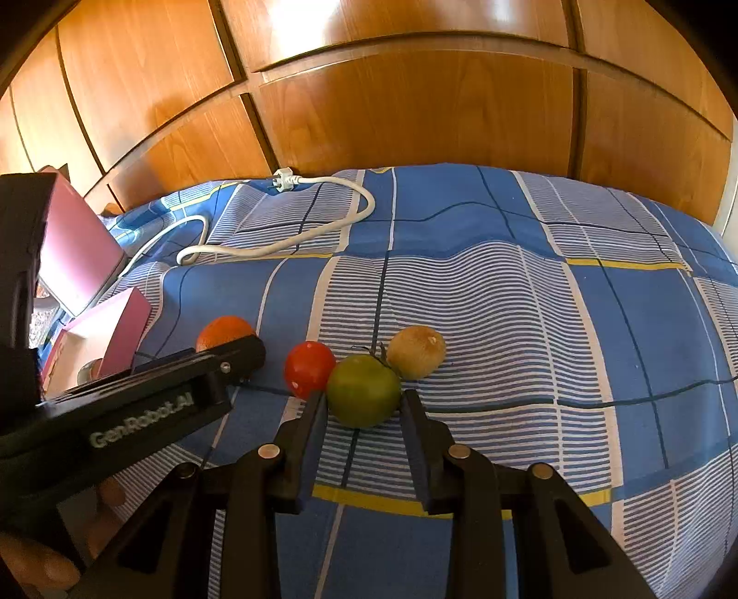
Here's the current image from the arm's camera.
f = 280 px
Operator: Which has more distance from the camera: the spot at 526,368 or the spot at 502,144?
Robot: The spot at 502,144
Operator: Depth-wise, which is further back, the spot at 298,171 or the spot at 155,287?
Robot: The spot at 298,171
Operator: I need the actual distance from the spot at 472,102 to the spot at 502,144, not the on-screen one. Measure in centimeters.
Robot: Approx. 6.1 cm
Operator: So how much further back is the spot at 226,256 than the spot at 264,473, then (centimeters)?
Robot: Approx. 15.3 cm
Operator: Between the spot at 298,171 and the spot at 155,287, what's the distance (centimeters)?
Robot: Approx. 22.4 cm
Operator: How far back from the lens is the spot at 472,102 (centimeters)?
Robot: Approx. 21.8 cm
